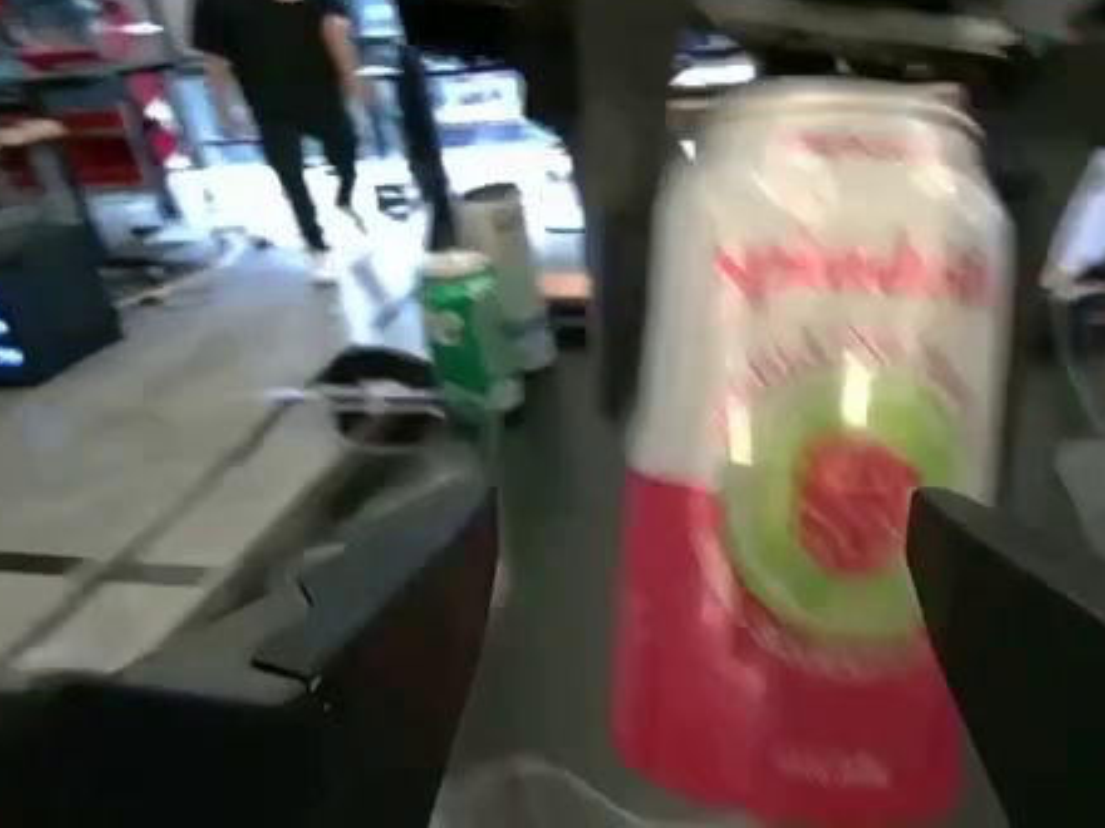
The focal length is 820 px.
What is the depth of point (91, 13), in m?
3.63
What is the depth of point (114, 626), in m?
1.72
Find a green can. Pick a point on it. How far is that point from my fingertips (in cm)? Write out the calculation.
Where the fingertips would meet: pixel (709, 525), depth ~ 11.0 cm
Green can: pixel (478, 377), depth ~ 61.3 cm
Forward = object depth - fingertip depth = 61.3 - 11.0 = 50.3 cm
Right of the fingertips ~ -12.7 cm
Down from the fingertips ~ -2.4 cm
Total distance = sqrt(forward**2 + right**2 + down**2) = sqrt(50.3**2 + (-12.7)**2 + (-2.4)**2) = 51.9 cm
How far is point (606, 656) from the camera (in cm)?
40.8
